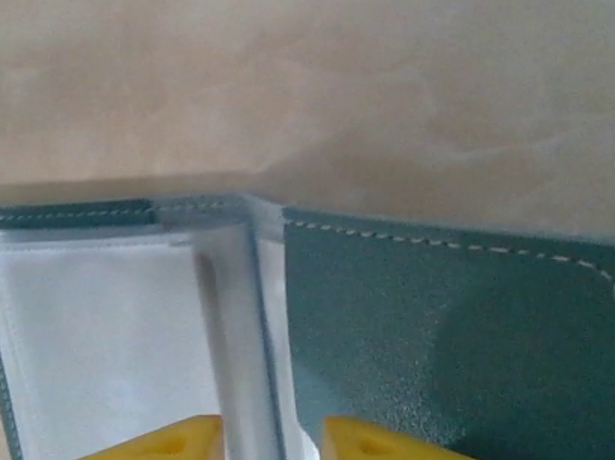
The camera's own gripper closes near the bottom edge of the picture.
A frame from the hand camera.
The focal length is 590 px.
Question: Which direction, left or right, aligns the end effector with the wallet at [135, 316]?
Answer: Left

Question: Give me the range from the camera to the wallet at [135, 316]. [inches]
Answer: 5.2 inches

